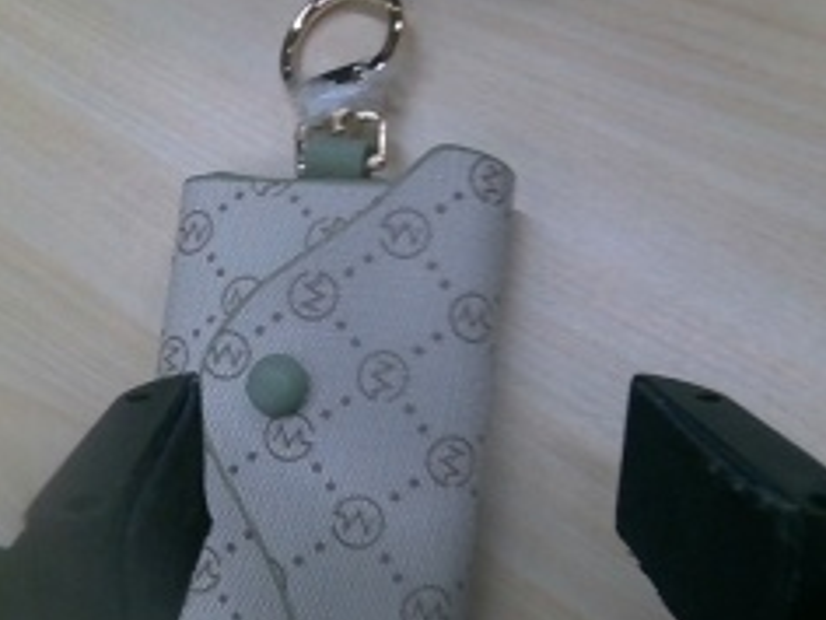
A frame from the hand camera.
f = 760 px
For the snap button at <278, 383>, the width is 1.0 cm.
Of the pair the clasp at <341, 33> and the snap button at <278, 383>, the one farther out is the clasp.
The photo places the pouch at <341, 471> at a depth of 12.5 cm.
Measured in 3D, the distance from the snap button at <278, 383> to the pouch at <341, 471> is 1.8 cm.
